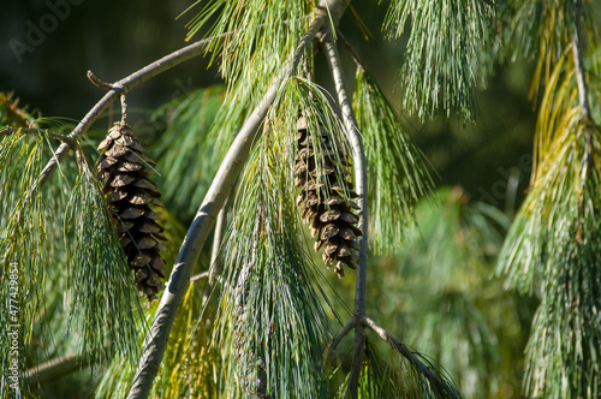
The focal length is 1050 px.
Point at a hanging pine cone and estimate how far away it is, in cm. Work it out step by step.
Position in the image: (132, 204)
Endpoints: (115, 125), (154, 298)
Size in pixels = sqrt((154 - 115)**2 + (298 - 125)**2) = 177 px
Physical size ~ 14.5 cm
Distance = focal length * physical size / size in pixels = 1050 * 14.5 / 177 = 86.0 cm
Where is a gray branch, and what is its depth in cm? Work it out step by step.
Position in the image: (55, 369)
Endpoints: (23, 380), (89, 357)
Size in pixels = sqrt((89 - 23)**2 + (380 - 357)**2) = 70 px
Physical size ~ 8.3 cm
Distance = focal length * physical size / size in pixels = 1050 * 8.3 / 70 = 124.5 cm
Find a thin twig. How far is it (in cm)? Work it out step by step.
Position in the image: (118, 91)
Endpoints: (34, 185), (226, 34)
Size in pixels = sqrt((226 - 34)**2 + (185 - 34)**2) = 244 px
Physical size ~ 20.1 cm
Distance = focal length * physical size / size in pixels = 1050 * 20.1 / 244 = 86.5 cm
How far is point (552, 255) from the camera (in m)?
1.129
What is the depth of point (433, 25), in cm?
90.4
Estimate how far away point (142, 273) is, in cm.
85.6
